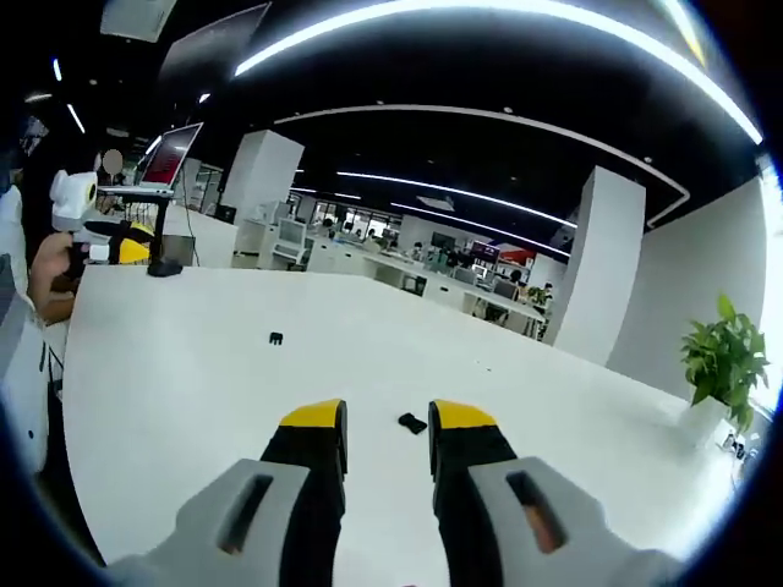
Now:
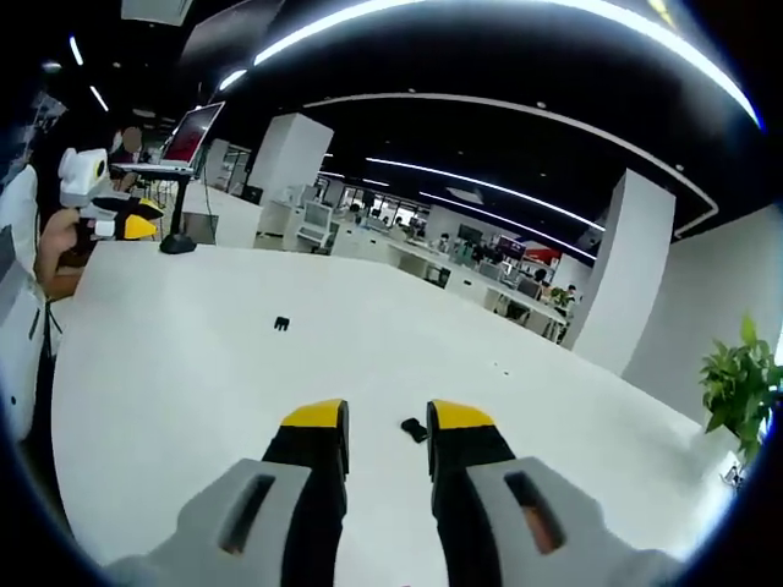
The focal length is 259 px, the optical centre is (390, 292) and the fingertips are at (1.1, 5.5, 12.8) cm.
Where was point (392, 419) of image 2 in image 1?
[389, 418]
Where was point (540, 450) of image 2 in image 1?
[532, 442]
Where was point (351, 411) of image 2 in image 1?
[348, 412]
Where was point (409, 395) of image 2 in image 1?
[401, 396]
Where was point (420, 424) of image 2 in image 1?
[415, 418]
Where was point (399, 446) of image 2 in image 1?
[398, 441]
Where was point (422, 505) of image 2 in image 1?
[423, 505]
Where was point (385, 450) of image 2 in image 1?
[384, 450]
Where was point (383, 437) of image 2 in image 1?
[382, 436]
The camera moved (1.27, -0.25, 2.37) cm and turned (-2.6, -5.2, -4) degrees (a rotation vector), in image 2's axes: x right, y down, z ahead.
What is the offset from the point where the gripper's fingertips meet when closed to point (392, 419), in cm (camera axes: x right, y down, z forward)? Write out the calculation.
Match in image 1: (389, 418)
Lens distortion: too large to triangulate
Depth ≈ 24.1 cm
Right of the camera ≈ 0.2 cm
Down from the camera ≈ 13.0 cm
Offset = (right, down, depth) − fingertips = (0.2, 13.0, 24.1) − (1.1, 5.5, 12.8) = (-0.9, 7.5, 11.3) cm
Between the fingers? no
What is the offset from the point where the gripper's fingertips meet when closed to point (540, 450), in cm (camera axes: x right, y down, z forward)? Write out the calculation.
Match in image 1: (532, 442)
Lens distortion: too large to triangulate
Depth ≈ 23.7 cm
Right of the camera ≈ 18.6 cm
Down from the camera ≈ 19.8 cm
Offset = (right, down, depth) − fingertips = (18.6, 19.8, 23.7) − (1.1, 5.5, 12.8) = (17.5, 14.3, 10.9) cm
Between the fingers? no
